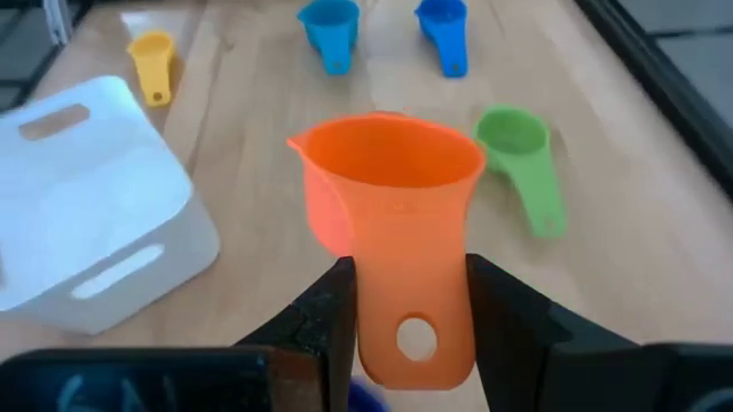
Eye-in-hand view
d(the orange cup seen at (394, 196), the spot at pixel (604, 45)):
482 millimetres
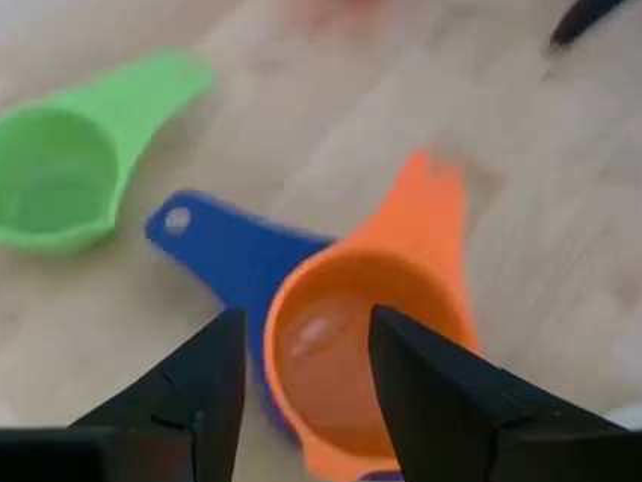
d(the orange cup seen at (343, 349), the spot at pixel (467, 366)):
136 millimetres
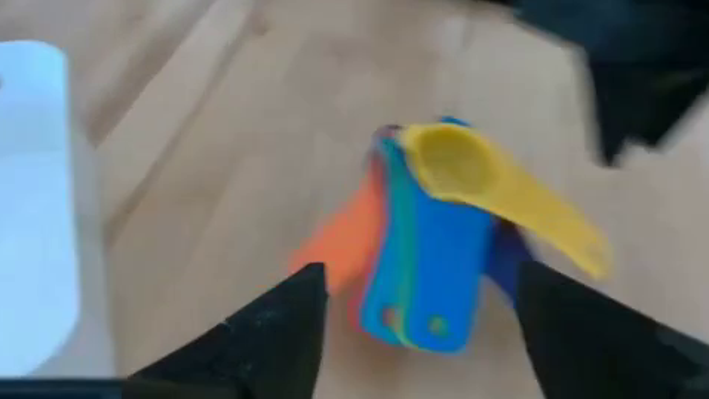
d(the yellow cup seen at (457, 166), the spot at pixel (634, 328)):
201 millimetres
